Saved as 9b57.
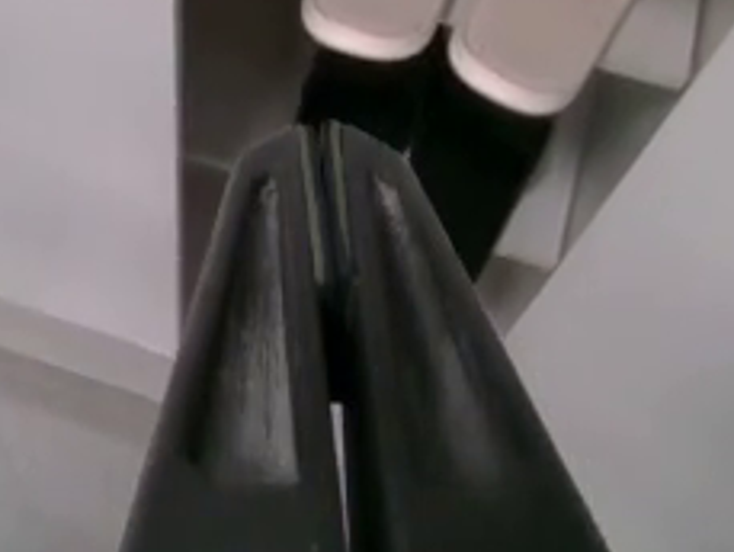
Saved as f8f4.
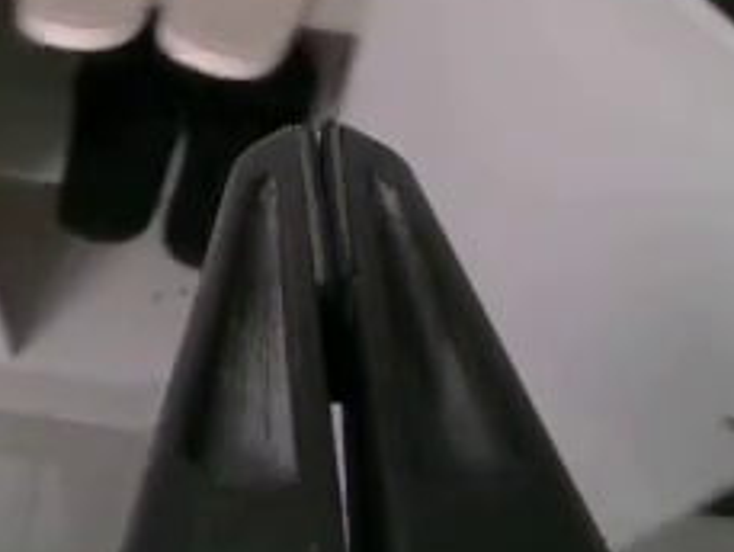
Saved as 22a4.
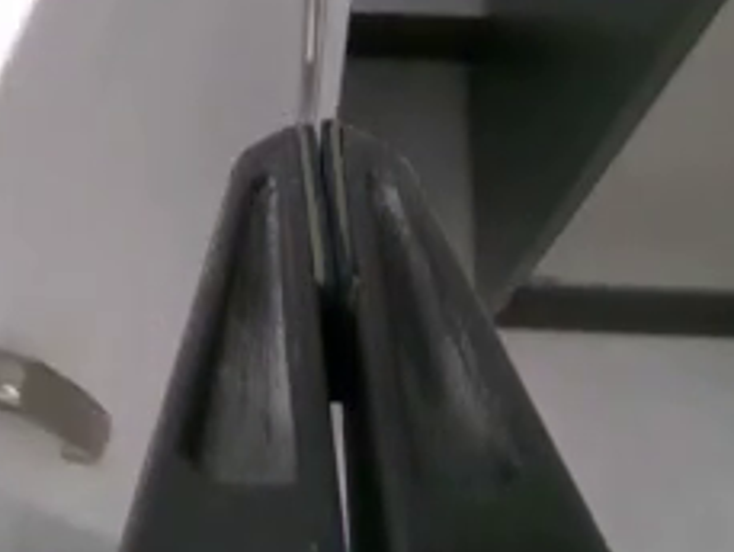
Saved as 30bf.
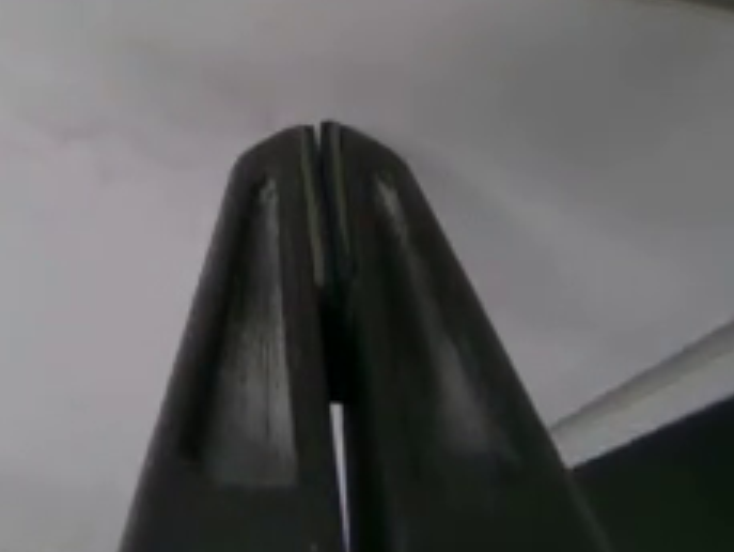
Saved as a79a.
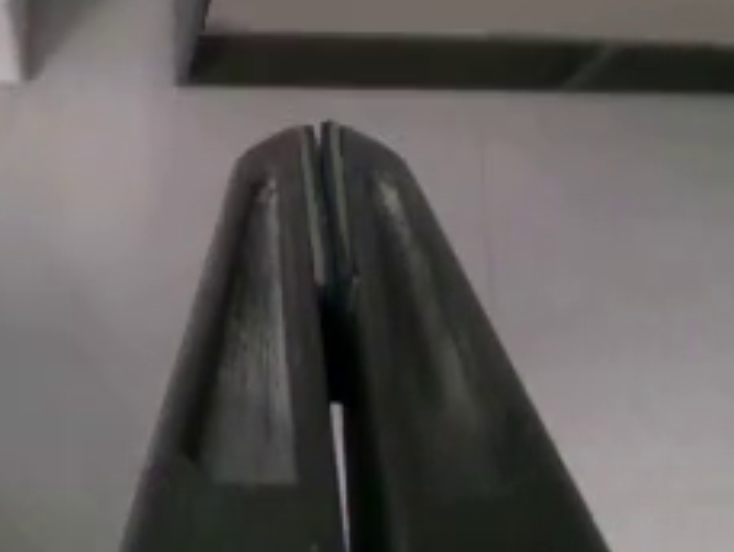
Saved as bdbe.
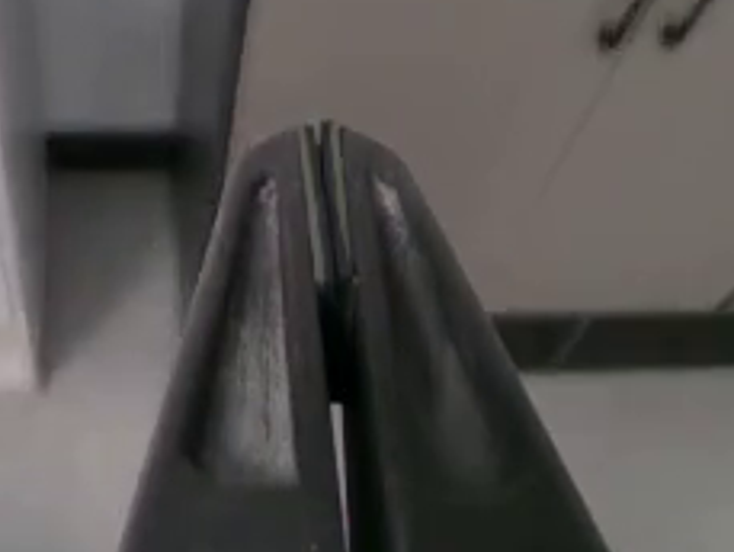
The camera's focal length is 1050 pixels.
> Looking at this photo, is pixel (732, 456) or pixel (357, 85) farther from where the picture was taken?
Pixel (732, 456).
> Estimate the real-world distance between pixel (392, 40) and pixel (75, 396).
Roughly 55.8 cm.
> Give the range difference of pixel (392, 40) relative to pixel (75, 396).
Roughly -29.3 cm.
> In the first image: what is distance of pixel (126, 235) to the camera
Roughly 81.7 cm.
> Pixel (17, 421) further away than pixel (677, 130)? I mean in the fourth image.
Yes.
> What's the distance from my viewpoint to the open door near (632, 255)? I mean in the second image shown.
Roughly 48.7 cm.
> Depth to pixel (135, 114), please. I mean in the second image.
Roughly 84.8 cm.
